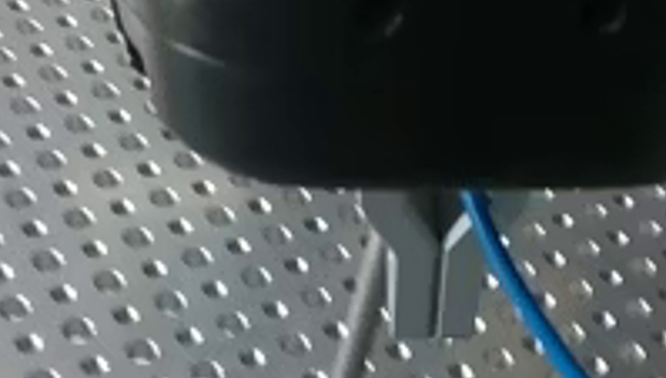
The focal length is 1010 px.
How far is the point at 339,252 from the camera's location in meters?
0.333

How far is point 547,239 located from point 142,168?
0.463 feet

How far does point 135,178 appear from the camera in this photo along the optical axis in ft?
1.120

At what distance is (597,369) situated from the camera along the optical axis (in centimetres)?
31.3

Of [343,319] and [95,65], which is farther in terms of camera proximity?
[95,65]

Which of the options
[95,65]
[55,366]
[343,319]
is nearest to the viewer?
[55,366]

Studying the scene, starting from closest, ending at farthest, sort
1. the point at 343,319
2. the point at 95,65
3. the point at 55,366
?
1. the point at 55,366
2. the point at 343,319
3. the point at 95,65

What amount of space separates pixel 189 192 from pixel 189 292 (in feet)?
0.141

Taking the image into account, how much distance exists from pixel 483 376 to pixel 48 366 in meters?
0.127

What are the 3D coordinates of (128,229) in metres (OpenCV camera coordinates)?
(-0.065, 0.013, 0.326)

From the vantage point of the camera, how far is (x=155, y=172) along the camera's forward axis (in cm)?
34.8

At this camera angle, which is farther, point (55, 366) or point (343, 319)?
point (343, 319)

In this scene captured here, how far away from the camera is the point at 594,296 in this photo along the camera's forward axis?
0.334m

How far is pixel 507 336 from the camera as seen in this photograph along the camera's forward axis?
0.316 metres

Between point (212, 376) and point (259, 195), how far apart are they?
73mm

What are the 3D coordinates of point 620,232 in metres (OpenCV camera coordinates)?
(0.102, 0.015, 0.358)

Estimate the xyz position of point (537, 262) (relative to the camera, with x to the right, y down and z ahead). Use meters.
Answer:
(0.069, 0.025, 0.341)

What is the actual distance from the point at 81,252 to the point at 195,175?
0.050m

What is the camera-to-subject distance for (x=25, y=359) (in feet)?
0.937

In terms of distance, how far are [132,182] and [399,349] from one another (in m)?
0.106

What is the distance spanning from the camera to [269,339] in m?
0.302

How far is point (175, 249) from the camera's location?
32.3 cm
